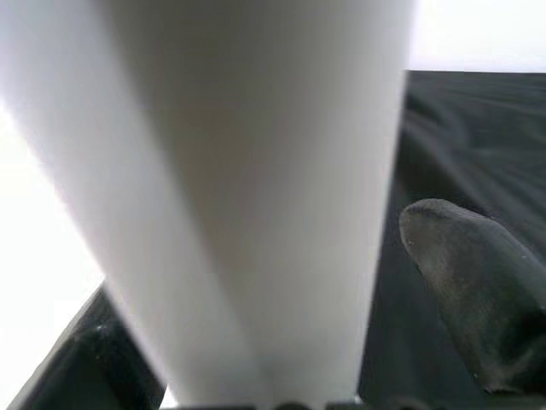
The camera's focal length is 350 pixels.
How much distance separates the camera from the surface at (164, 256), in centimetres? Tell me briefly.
Looks like 6.2 centimeters.

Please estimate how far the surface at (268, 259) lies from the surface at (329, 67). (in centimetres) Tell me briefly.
It's about 3.6 centimeters.

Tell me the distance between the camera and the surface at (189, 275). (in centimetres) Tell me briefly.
I'd say 6.2 centimeters.

